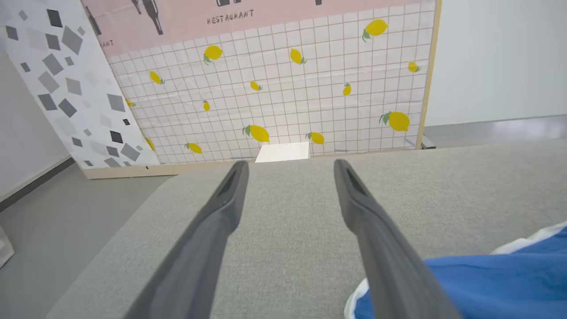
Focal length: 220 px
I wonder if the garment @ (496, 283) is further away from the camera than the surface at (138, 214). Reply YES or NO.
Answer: NO
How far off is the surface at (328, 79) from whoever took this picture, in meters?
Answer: 0.82 m
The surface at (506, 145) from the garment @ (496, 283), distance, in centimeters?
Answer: 36 cm
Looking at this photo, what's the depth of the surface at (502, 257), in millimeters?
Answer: 168 mm
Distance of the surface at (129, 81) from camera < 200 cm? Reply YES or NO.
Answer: YES
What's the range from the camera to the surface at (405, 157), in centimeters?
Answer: 40 cm
